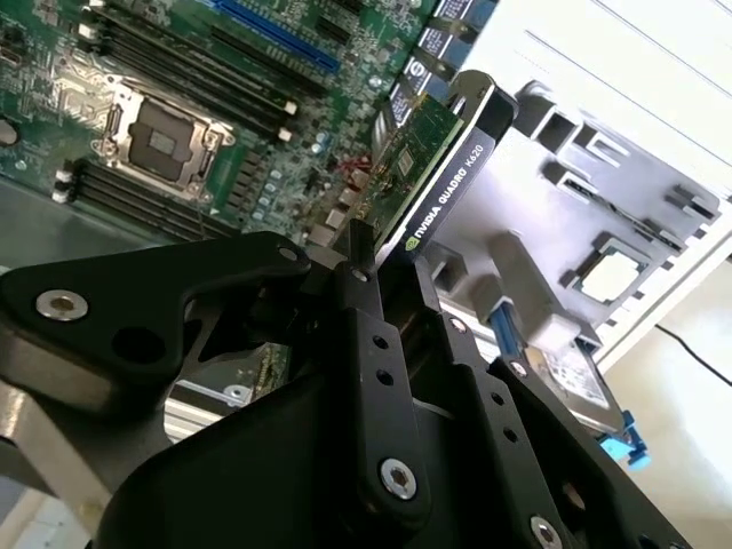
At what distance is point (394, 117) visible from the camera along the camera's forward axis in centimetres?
28.0

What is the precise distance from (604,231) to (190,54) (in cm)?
38.1

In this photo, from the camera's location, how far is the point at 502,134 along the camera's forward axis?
12.7 centimetres

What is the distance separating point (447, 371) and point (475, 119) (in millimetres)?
68

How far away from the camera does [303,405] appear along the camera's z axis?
0.252 feet

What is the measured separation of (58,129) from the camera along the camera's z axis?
35.6 centimetres

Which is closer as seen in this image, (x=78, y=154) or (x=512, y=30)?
(x=512, y=30)

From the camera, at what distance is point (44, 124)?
0.353m

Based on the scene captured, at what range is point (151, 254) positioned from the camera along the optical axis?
0.274ft

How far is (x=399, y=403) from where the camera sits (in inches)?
3.01

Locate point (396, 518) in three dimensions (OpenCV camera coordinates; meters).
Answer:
(0.004, 0.031, 0.057)

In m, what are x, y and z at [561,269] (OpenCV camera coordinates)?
(0.191, -0.004, 0.438)

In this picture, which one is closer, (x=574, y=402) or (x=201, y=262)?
(x=201, y=262)

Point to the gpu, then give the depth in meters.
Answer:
(440, 166), 0.126 meters

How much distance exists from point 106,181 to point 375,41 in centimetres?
24.7

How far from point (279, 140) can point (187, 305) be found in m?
0.304

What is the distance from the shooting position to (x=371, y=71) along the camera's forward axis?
335 millimetres

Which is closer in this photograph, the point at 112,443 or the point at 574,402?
the point at 112,443
